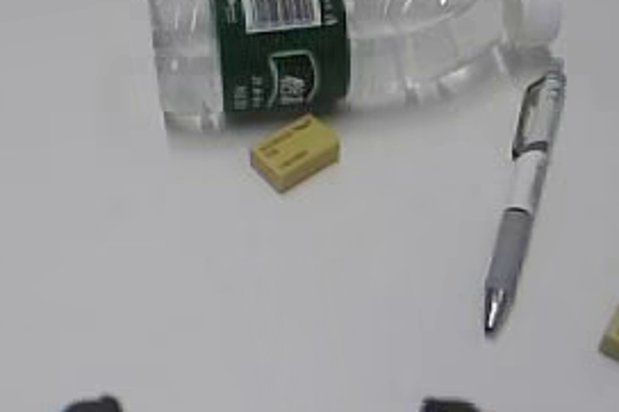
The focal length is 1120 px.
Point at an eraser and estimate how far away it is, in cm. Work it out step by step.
Pixel: (303, 146)
Opposite edges: (260, 174), (330, 132)
Size in pixels = √((330 - 260)² + (174 - 132)²) = 82 px
Real size ≈ 3.5 cm
Depth = focal length · real size / size in pixels = 1120 · 3.5 / 82 = 47.8 cm
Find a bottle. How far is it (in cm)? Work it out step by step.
Pixel: (349, 33)
Opposite edges: (154, 57), (559, 12)
Size in pixels = √((559 - 154)² + (57 - 12)²) = 407 px
Real size ≈ 17.1 cm
Depth = focal length · real size / size in pixels = 1120 · 17.1 / 407 = 47.1 cm
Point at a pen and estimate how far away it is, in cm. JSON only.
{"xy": [542, 105], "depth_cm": 47.1}
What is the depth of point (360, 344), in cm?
40.9
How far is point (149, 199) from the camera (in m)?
0.46
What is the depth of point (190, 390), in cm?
40.0
